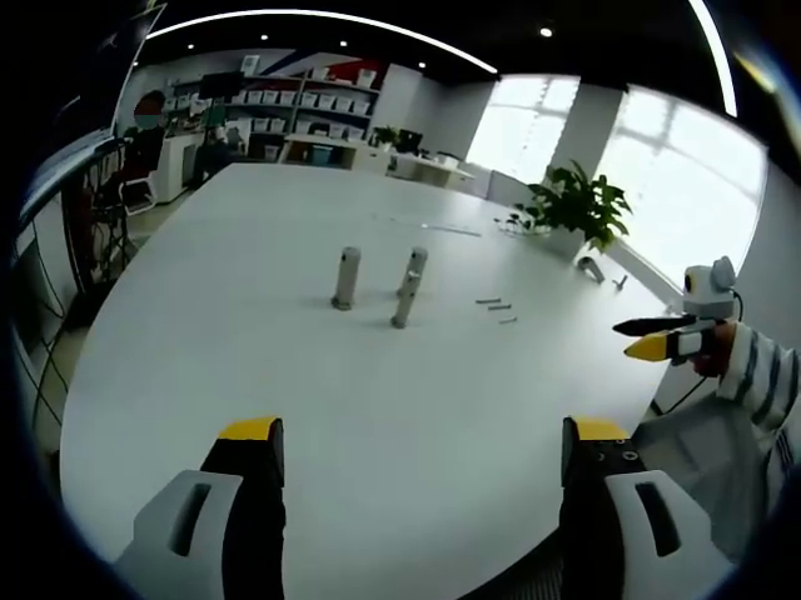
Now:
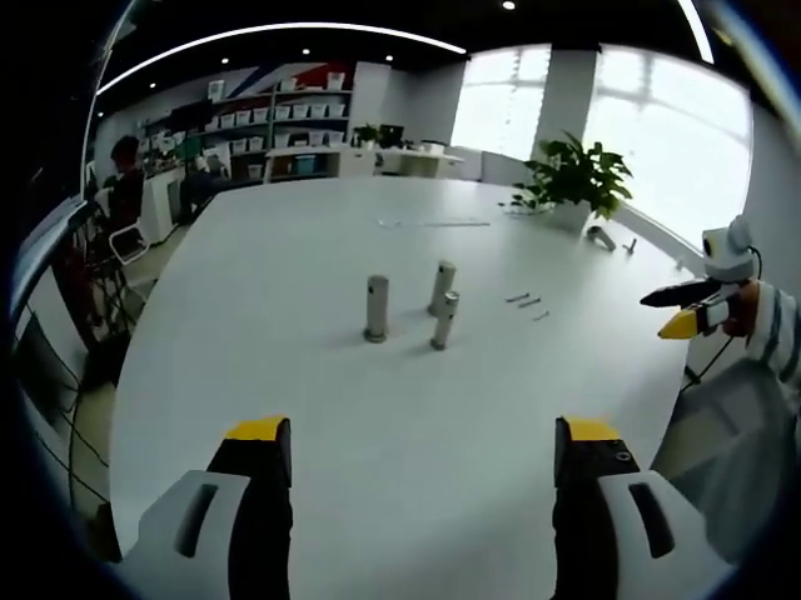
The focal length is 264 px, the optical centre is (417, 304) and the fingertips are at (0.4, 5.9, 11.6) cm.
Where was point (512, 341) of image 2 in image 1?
[473, 336]
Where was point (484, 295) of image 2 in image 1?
[459, 295]
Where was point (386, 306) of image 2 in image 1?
[356, 277]
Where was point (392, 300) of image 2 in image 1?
[363, 273]
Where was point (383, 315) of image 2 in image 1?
[352, 286]
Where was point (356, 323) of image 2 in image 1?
[326, 291]
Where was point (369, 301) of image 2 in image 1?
[341, 270]
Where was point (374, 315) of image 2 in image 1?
[344, 284]
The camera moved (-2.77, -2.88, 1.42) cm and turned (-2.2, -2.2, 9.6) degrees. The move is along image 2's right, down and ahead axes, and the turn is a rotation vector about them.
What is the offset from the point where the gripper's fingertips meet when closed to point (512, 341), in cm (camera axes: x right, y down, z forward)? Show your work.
Same point in image 1: (473, 336)
Lens distortion: too large to triangulate
Depth by eye ≈ 28.8 cm
Right of the camera ≈ 10.9 cm
Down from the camera ≈ 4.3 cm
From the fingertips = (right, down, depth) - fingertips = (10.9, 4.3, 28.8) - (0.4, 5.9, 11.6) = (10.5, -1.6, 17.2) cm
Between the fingers? no
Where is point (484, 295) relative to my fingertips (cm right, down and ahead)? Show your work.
Same point in image 1: (459, 295)
Lens distortion: too large to triangulate
Depth by eye ≈ 36.0 cm
Right of the camera ≈ 9.4 cm
Down from the camera ≈ -1.3 cm
From the fingertips = (right, down, depth) - fingertips = (9.4, -1.3, 36.0) - (0.4, 5.9, 11.6) = (9.0, -7.2, 24.4) cm
Between the fingers? no
